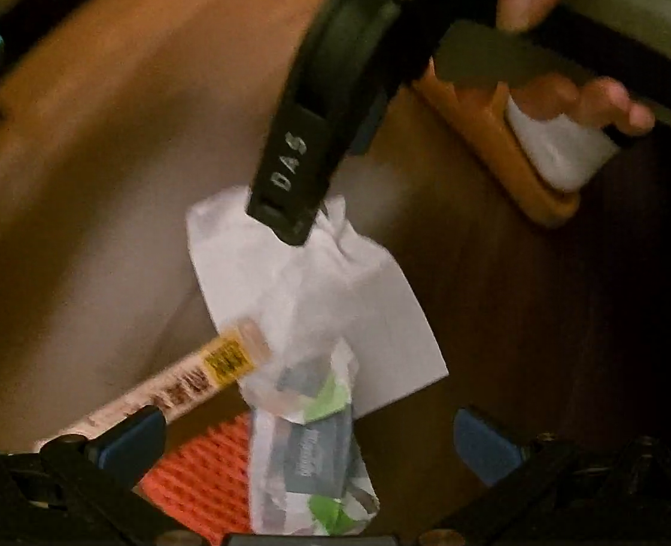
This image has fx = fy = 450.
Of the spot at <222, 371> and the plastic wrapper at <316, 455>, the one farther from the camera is the spot at <222, 371>.
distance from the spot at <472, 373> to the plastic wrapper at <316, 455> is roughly 14.1cm
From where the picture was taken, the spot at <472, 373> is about 29.7cm away.
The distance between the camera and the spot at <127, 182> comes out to 25.7cm.
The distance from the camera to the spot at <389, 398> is 26.7cm.
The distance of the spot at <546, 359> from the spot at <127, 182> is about 32.8cm.
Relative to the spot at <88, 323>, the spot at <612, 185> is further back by 18.4cm.
